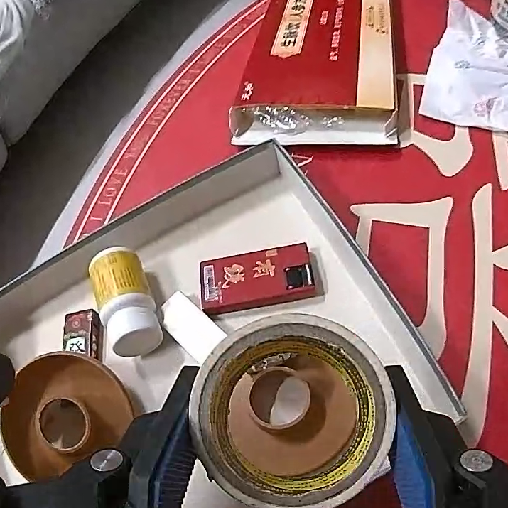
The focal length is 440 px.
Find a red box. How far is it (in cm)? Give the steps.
Pixel: (261, 276)
Edge pixels: (200, 289), (312, 268)
Span in the image = √((312 − 200)² + (289 − 268)²) = 114 px
Physical span ≈ 6.8 cm
Depth = focal length × physical span / span in the image = 440 × 6.8 / 114 = 26.2 cm
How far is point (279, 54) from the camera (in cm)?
34.8
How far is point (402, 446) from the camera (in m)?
0.088
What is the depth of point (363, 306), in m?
0.253
